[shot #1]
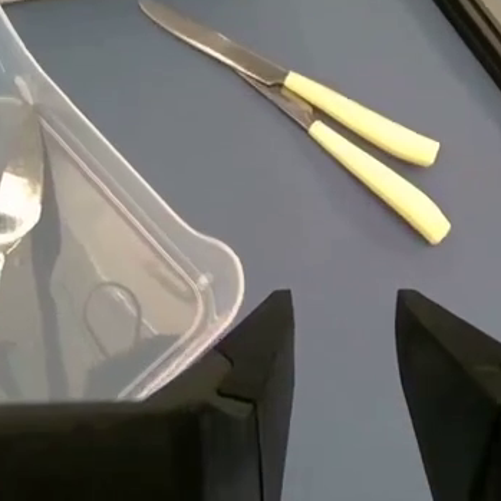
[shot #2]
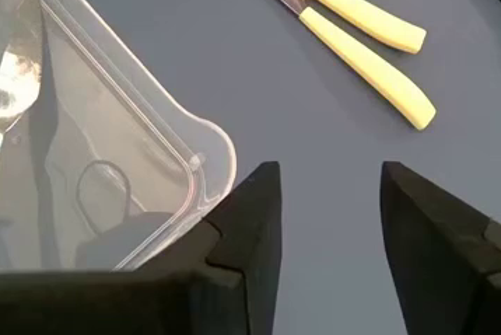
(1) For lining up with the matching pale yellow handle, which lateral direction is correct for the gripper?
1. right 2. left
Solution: 1. right
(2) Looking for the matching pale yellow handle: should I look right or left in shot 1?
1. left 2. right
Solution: 2. right
